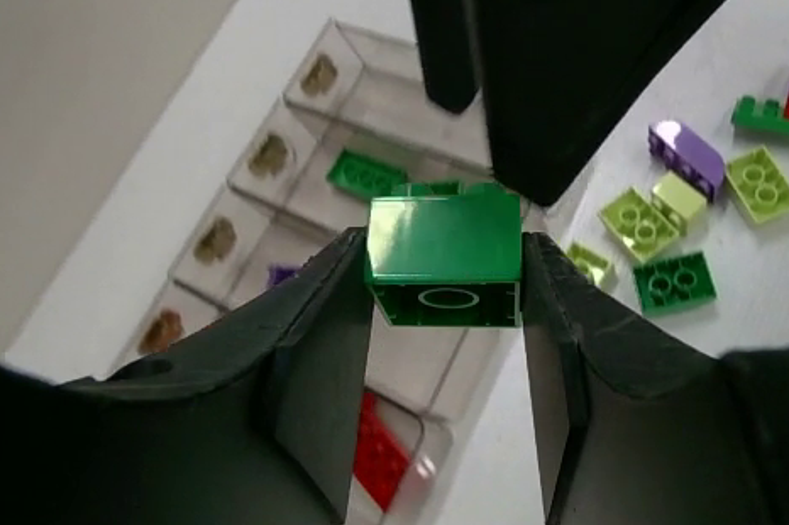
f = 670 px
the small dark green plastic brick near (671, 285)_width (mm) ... 46
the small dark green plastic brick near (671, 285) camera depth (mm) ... 425
